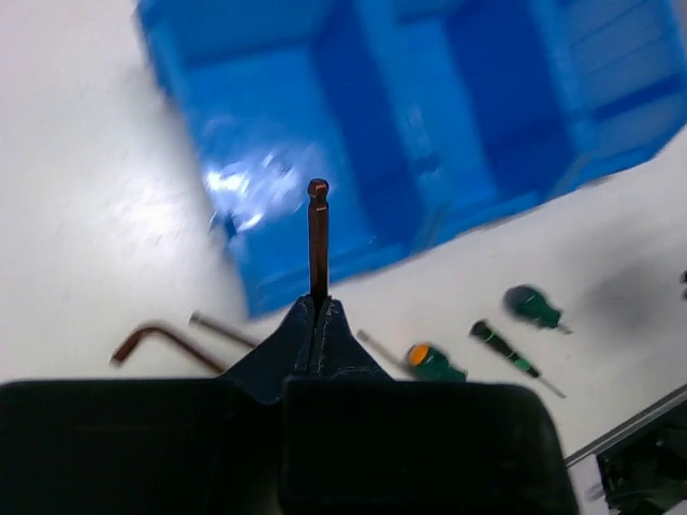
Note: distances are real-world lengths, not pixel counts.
<question>Pixel (x=383, y=123) is how far from pixel (x=583, y=361)? Answer in a sentence.</question>
<answer>Between pixel (x=583, y=361) and pixel (x=383, y=123), the distance is 14.7in.</answer>
<question>Is pixel (x=583, y=361) further back in the scene than pixel (x=383, y=123)?</question>
<answer>Yes.</answer>
<question>Need depth of pixel (x=40, y=365) from the camera. Answer in a sentence.</question>
<answer>Pixel (x=40, y=365) is at a depth of 12.6in.</answer>
